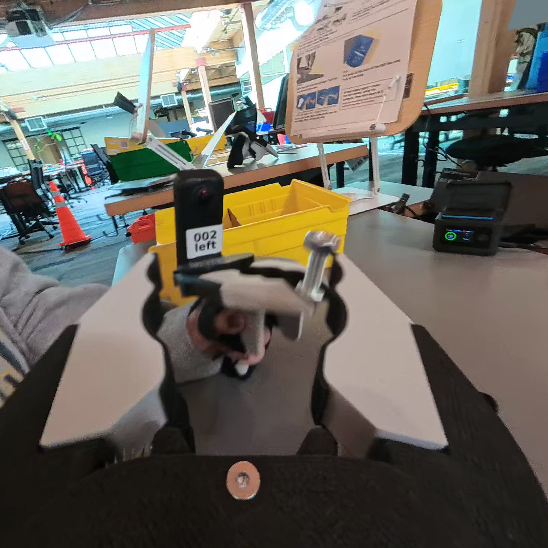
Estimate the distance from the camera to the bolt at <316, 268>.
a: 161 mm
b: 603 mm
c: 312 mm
a
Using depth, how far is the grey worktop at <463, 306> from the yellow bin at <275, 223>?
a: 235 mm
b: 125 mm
a
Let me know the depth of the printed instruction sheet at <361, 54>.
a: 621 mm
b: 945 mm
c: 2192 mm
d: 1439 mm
a
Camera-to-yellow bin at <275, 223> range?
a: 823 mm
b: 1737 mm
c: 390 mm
c
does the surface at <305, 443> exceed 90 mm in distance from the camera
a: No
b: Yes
a
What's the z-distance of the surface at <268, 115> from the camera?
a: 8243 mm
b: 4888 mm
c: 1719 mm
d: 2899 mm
b
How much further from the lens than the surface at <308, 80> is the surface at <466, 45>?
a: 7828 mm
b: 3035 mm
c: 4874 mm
b
